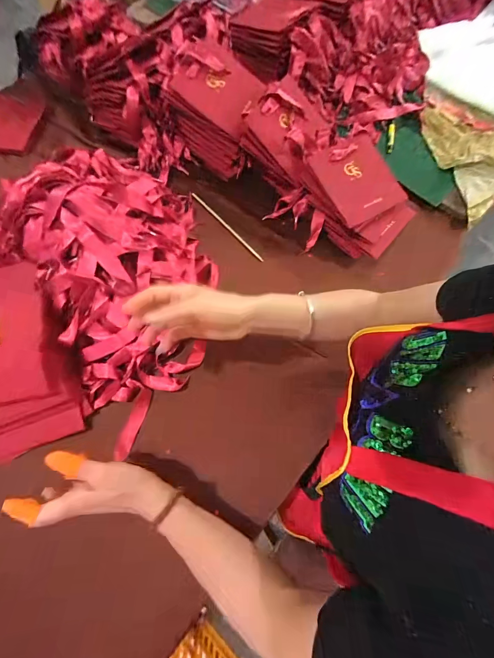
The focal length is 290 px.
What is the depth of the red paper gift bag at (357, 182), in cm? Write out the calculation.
Edge pixels: (326, 149), (371, 220)
Actual size ≈ 14.6 cm
Size in the image = √((371 - 326)² + (220 - 149)²) = 84 px
Distance from the camera = focal length × actual size / size in the image = 290 × 14.6 / 84 = 50.4 cm
